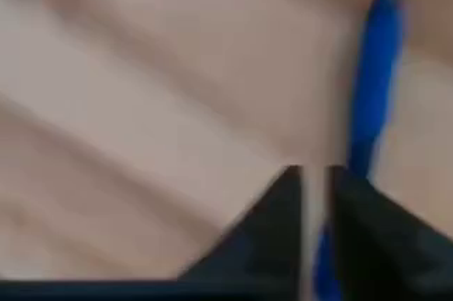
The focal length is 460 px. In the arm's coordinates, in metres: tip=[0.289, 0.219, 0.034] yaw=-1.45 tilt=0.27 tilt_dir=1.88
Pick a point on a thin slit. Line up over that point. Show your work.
Thin slit: pixel (313, 183)
Going straight down, the gripper lands at: (341, 117)
Gap right in the image ≈ -0.008 m
Gap up in the image ≈ -0.025 m
Image right, in the arm's axes = (cos(yaw), sin(yaw)) = (cos(-1.45), sin(-1.45)) = (0.121, -0.993)
Image up, in the arm's axes = (-sin(yaw), cos(yaw)) = (0.993, 0.121)
Move = gap right × image right + gap up × image up = -0.008 × (0.121, -0.993) + (-0.025) × (0.993, 0.121) = (-0.026, 0.005) m
New position = tip + move = (0.289, 0.219) + (-0.026, 0.005) = (0.263, 0.224) m
Length of the move = √((-0.026)² + 0.005²) = 0.026 m
Already lined up (within 0.02 m)? 0.026 ≥ 0.02, so no
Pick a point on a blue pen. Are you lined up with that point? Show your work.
Blue pen: pixel (379, 63)
Going straight down, the gripper lands at: (341, 117)
Gap right in the image ≈ 0.010 m
Gap up in the image ≈ 0.020 m
Image right, in the arm's axes = (cos(yaw), sin(yaw)) = (cos(-1.45), sin(-1.45)) = (0.121, -0.993)
Image up, in the arm's axes = (-sin(yaw), cos(yaw)) = (0.993, 0.121)
Move = gap right × image right + gap up × image up = 0.010 × (0.121, -0.993) + 0.020 × (0.993, 0.121) = (0.021, -0.008) m
New position = tip + move = (0.289, 0.219) + (0.021, -0.008) = (0.310, 0.211) m
Length of the move = √(0.021² + (-0.008)²) = 0.022 m
Lined up (within 0.02 m)? 0.022 ≥ 0.02, so no
